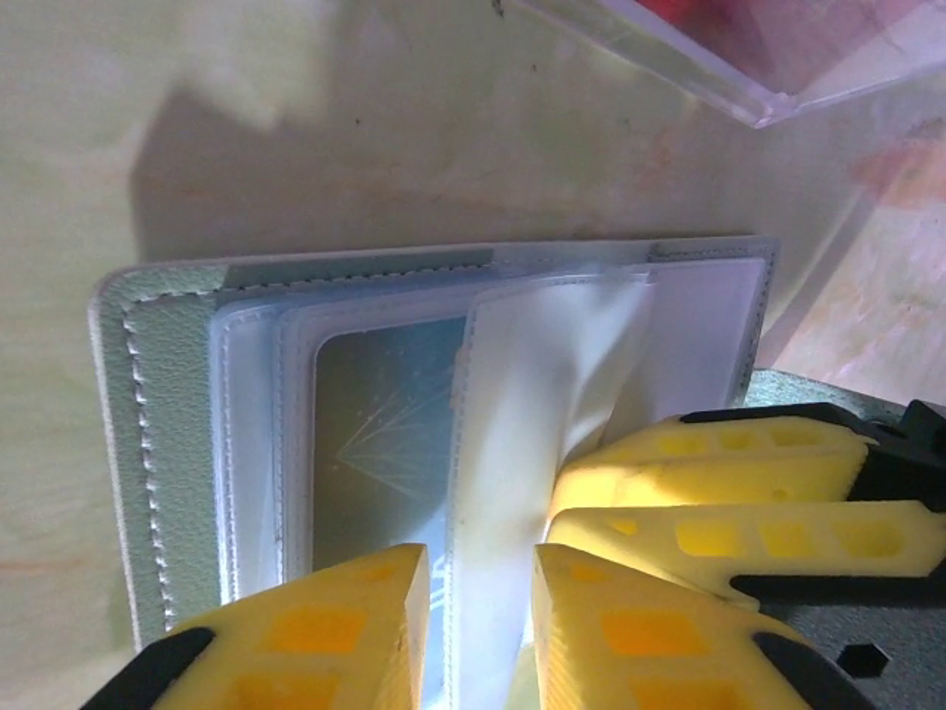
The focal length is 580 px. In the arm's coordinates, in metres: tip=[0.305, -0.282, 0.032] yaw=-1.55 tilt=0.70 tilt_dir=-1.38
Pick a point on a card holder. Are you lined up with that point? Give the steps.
Card holder: at (163, 443)
Spot straight below the gripper: (449, 510)
Error right in the picture ~ -0.039 m
Error up in the picture ~ 0.025 m
Picture right, in the arm's axes = (cos(yaw), sin(yaw)) = (cos(-1.55), sin(-1.55)) = (0.021, -1.000)
Picture up, in the arm's axes = (-sin(yaw), cos(yaw)) = (1.000, 0.021)
Move = error right * picture right + error up * picture up = -0.039 * (0.021, -1.000) + 0.025 * (1.000, 0.021) = (0.024, 0.040) m
New position = tip + move = (0.305, -0.282) + (0.024, 0.040) = (0.329, -0.242) m
Length of the move = sqrt(0.024**2 + 0.040**2) = 0.047 m
Lined up (within 0.02 m)? 0.047 >= 0.02, so no
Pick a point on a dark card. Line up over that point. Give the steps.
Dark card: at (377, 428)
Spot straight below the gripper: (449, 510)
Error right in the picture ~ -0.013 m
Error up in the picture ~ 0.020 m
Picture right, in the arm's axes = (cos(yaw), sin(yaw)) = (cos(-1.55), sin(-1.55)) = (0.021, -1.000)
Picture up, in the arm's axes = (-sin(yaw), cos(yaw)) = (1.000, 0.021)
Move = error right * picture right + error up * picture up = -0.013 * (0.021, -1.000) + 0.020 * (1.000, 0.021) = (0.020, 0.013) m
New position = tip + move = (0.305, -0.282) + (0.020, 0.013) = (0.325, -0.269) m
Length of the move = sqrt(0.020**2 + 0.013**2) = 0.024 m
Lined up before the move (within 0.02 m)? 0.024 >= 0.02, so no
